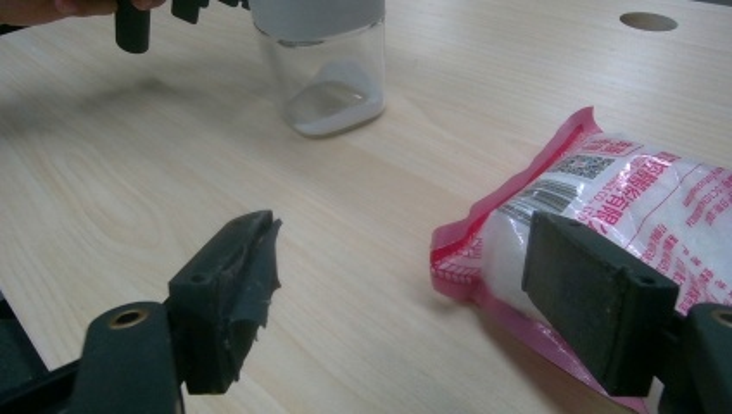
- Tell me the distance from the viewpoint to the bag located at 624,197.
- 0.143 m.
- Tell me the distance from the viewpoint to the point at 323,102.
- 0.260 m.
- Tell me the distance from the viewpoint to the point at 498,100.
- 0.282 m.
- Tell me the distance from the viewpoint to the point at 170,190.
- 0.231 m.
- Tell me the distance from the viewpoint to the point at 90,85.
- 0.335 m.
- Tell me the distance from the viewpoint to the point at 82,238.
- 0.207 m.
